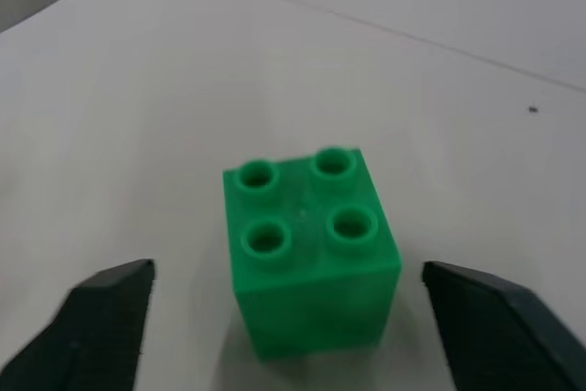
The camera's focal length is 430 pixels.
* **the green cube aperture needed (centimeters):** 3.3
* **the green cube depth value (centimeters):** 8.4
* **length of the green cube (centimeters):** 4.8
